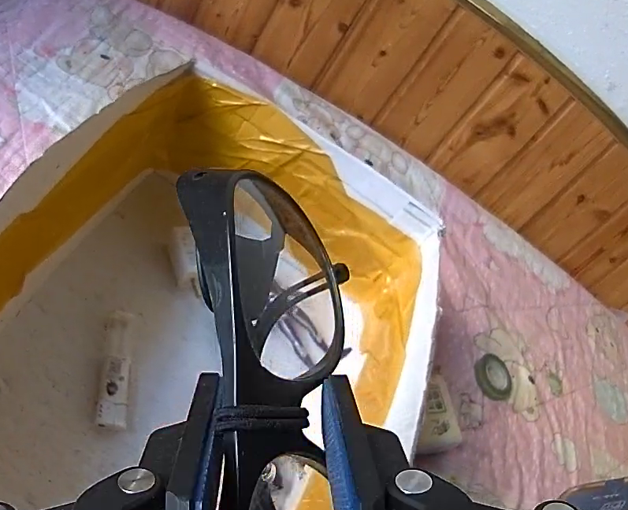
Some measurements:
Can you tell how far the surface at column 343, row 397 is from the camera (centimetres)? Tell me briefly. Answer: 10.7cm from the camera.
Let me know the depth of the surface at column 615, row 275. Use centimetres. Tell me briefly. Answer: 69.3cm, roughly.
Quick one: depth of the surface at column 366, row 457 (centimetres)? Answer in a sentence. Answer: I'd estimate 8.7cm.
What distance is the surface at column 347, row 216 from the camera at (centimetres)? Tell me briefly. Answer: 37.4cm.
Is the surface at column 595, row 454 or the surface at column 297, row 126 the nearer one? Tell me briefly. Answer: the surface at column 297, row 126
Please determine how far apart the surface at column 366, row 457 and the surface at column 297, row 126 are. Use centimetres. Tell me briefly. Answer: About 28.2cm, straight-line.
